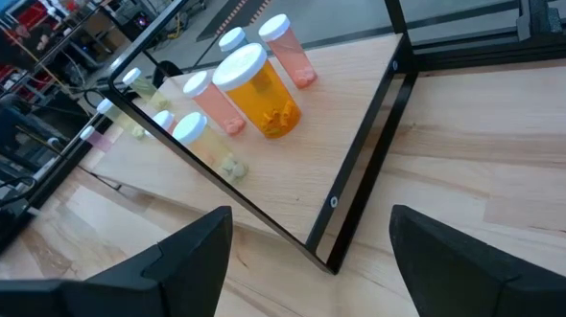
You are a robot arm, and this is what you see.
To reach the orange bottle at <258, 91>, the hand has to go left.
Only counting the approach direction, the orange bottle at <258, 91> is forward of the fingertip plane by 5 in.
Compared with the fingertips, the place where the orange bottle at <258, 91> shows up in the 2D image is higher.
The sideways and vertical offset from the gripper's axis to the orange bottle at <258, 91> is 1 in left and 1 in up.
